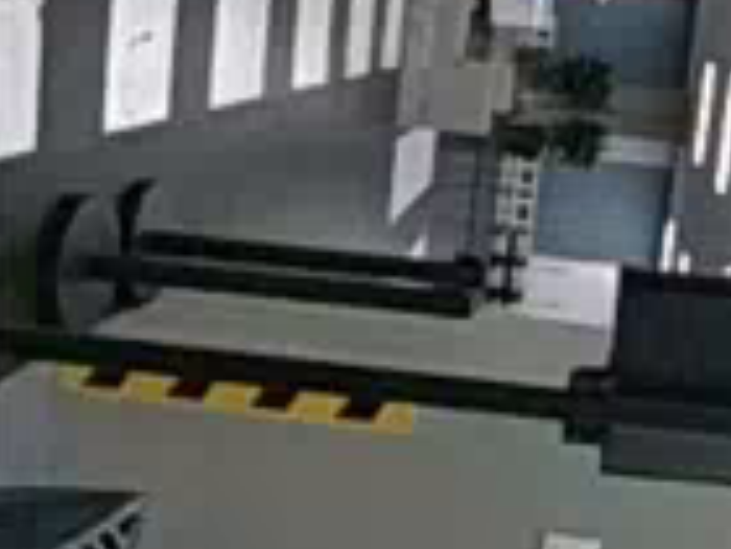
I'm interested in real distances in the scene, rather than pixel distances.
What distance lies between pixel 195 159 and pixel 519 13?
645.4 cm

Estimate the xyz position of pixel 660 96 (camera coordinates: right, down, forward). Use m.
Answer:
(3.181, -1.915, 11.814)

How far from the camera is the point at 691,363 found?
66.70 inches

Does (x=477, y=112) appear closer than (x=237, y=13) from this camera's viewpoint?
No

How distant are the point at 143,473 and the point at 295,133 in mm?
2034

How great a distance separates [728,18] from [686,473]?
9.223m

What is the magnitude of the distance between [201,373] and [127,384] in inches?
35.06

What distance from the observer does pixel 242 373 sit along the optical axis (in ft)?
5.819

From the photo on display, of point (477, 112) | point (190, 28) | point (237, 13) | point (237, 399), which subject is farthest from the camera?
point (477, 112)

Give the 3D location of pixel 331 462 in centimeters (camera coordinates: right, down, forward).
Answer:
(-6.3, 41.0, 258.7)

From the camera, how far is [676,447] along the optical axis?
1.765 meters

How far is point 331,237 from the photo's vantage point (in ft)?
17.620

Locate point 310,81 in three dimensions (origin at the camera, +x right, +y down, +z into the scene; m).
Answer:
(-0.207, -0.773, 4.548)

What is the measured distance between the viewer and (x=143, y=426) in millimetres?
2642

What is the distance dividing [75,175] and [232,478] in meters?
0.752

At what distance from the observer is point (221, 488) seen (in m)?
2.642

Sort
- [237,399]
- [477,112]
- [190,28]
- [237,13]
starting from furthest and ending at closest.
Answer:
[477,112] > [237,13] > [190,28] > [237,399]

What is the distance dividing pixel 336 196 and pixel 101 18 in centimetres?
286.9

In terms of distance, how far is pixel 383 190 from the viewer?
21.707ft

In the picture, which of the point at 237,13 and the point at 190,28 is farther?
the point at 237,13

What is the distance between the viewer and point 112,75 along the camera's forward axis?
8.851ft

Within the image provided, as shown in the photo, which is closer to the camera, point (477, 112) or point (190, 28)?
point (190, 28)

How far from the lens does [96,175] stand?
271.3 cm
